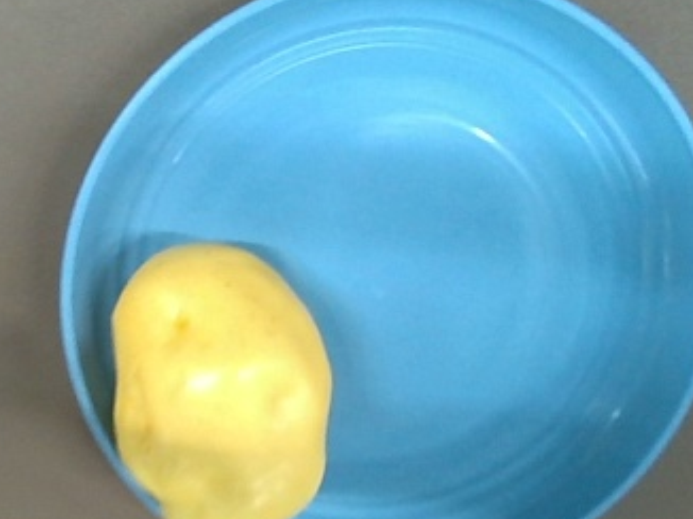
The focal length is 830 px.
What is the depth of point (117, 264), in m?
0.26
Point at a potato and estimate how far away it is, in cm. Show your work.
Pixel: (220, 390)
Opposite edges: (115, 398), (329, 394)
Size in pixels = sqrt((329 - 115)^2 + (398 - 394)^2) = 214 px
Physical size: about 6.2 cm
Depth = focal length * physical size / size in pixels = 830 * 6.2 / 214 = 24.0 cm
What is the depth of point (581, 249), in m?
0.26
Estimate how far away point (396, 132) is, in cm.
25.1
